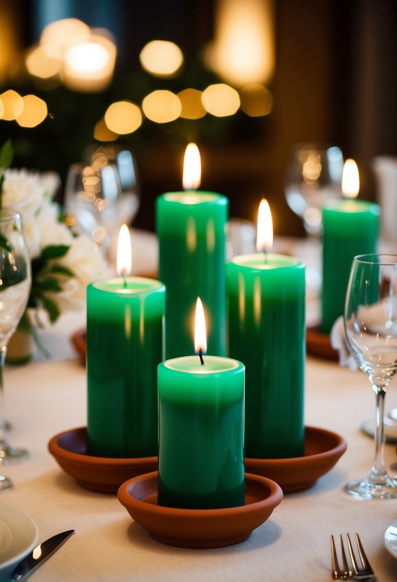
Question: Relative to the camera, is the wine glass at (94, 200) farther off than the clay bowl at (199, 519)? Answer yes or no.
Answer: Yes

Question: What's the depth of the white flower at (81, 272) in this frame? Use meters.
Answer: Approx. 1.173 meters

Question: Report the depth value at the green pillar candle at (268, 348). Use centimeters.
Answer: Approx. 91.8 centimeters

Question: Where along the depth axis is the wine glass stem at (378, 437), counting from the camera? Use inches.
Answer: Approx. 35.9 inches

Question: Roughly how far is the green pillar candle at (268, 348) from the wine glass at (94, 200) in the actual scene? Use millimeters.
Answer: Approx. 610 millimeters

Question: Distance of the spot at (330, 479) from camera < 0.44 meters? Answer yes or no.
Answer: No

